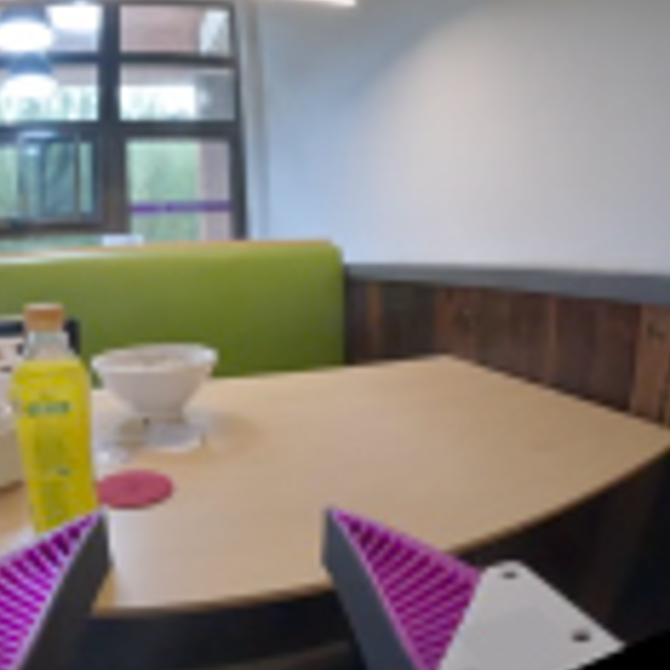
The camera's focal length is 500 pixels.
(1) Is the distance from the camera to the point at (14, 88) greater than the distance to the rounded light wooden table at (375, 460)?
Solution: yes
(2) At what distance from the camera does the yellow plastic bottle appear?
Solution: Estimated at 0.32 m.
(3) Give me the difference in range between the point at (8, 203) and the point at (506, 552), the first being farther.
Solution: 2.15 m farther.
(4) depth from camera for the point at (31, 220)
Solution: Approximately 2.72 m.
